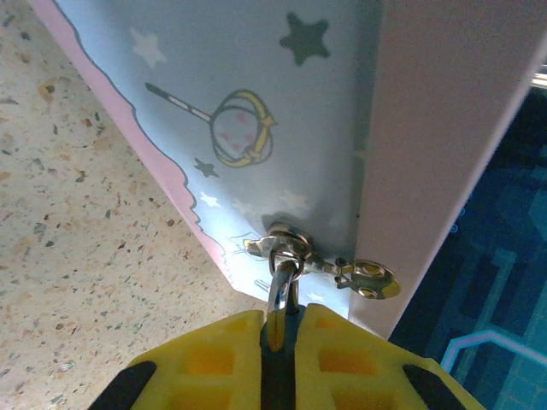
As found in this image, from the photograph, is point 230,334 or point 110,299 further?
point 110,299

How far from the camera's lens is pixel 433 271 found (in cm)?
64.5

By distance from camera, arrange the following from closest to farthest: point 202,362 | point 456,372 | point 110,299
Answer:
point 202,362 → point 110,299 → point 456,372

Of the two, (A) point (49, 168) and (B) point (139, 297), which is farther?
(B) point (139, 297)

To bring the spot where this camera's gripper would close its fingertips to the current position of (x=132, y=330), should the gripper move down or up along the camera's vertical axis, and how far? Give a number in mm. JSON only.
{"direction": "down", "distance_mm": 20}

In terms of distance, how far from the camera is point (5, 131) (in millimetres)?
77

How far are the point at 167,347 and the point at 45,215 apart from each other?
54mm

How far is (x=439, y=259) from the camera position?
647 millimetres

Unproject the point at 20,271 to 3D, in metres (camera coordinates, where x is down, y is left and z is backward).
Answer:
(0.019, 0.070, -0.092)

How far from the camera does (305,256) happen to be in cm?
9.3

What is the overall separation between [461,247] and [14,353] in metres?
0.698

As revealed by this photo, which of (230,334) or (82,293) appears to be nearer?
(230,334)

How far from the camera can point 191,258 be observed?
0.159m

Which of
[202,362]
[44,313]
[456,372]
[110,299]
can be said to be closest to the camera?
[202,362]

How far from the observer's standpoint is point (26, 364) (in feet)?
0.341

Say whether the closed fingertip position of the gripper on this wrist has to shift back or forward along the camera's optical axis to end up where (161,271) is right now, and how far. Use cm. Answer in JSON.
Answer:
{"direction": "forward", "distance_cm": 5.1}

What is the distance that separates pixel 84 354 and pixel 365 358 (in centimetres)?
10.9

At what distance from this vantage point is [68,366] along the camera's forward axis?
0.391 feet

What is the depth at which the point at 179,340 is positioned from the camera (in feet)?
0.234

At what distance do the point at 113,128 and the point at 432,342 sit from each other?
68.1 cm

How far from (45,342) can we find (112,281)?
2.7cm

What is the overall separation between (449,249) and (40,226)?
0.691m

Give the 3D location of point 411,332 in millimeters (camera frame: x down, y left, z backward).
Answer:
(246, -265, -633)

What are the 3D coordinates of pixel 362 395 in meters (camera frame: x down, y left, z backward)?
(0.033, -0.016, -0.058)

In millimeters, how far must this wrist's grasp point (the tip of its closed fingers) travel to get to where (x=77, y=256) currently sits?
67

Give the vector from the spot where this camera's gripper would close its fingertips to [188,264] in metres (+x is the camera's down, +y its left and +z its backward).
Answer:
(-0.006, 0.042, -0.066)

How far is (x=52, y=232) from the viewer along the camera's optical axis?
0.312 ft
